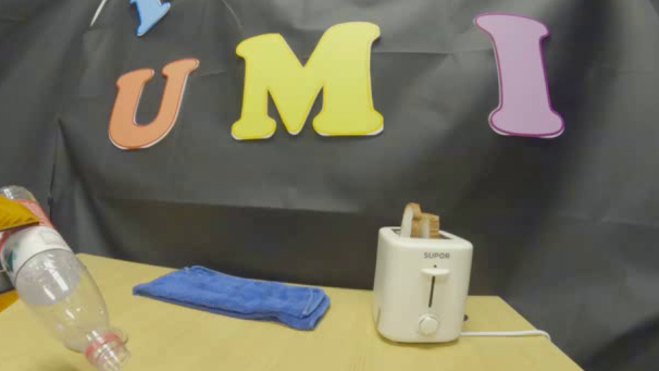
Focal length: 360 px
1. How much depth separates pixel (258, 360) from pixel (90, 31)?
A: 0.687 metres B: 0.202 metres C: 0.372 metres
A
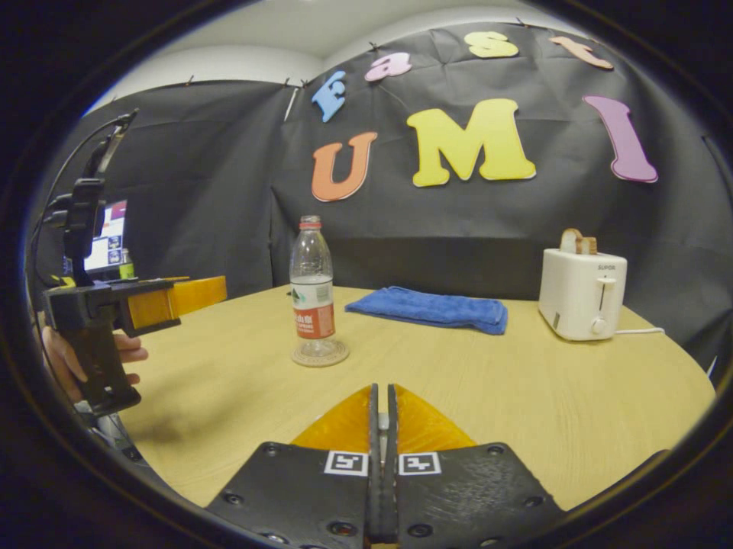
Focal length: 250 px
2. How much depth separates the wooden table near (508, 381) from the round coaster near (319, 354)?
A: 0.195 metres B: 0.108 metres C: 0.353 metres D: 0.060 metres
B
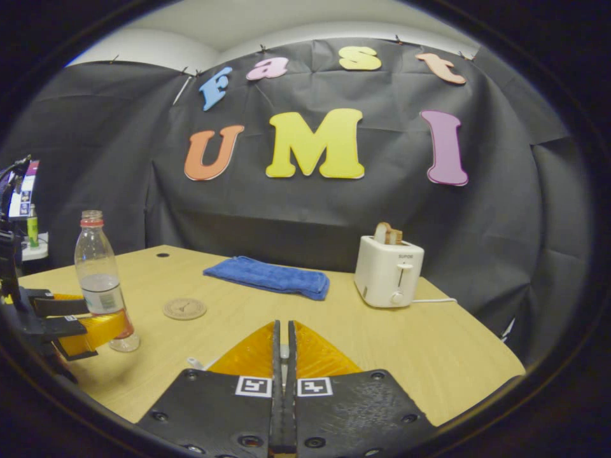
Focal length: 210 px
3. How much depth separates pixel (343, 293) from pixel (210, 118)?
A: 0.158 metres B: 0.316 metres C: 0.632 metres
B
